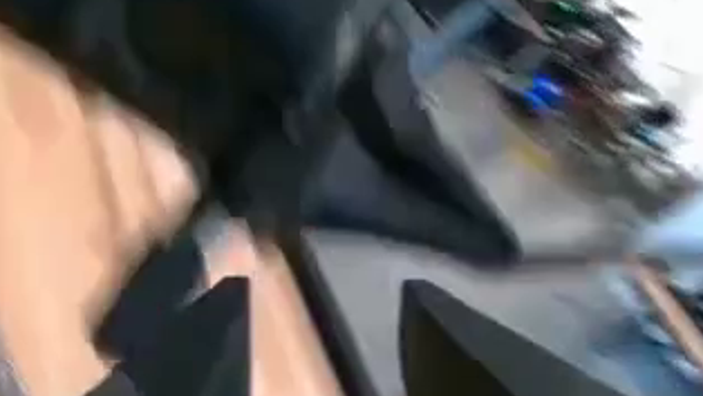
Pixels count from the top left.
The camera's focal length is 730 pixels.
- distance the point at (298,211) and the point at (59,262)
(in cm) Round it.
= 28
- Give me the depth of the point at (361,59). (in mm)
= 217
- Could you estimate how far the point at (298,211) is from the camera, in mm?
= 205
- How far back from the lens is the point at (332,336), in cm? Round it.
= 63
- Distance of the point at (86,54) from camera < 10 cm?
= No.
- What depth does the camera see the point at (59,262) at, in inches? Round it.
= 17
